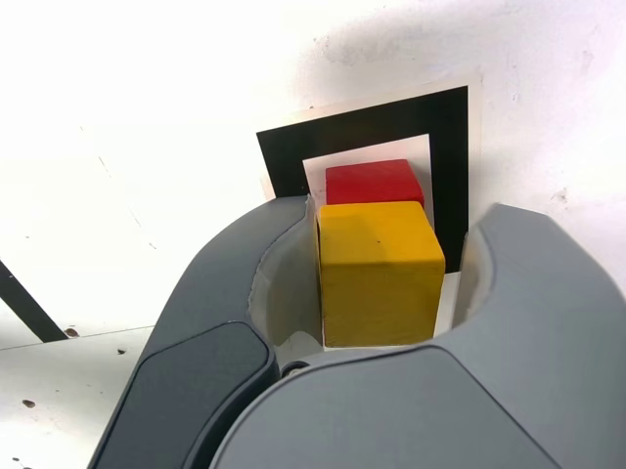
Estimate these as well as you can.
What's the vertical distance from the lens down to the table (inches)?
6.9 in
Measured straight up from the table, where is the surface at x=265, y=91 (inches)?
0.0 in
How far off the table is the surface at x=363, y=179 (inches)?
0.7 in
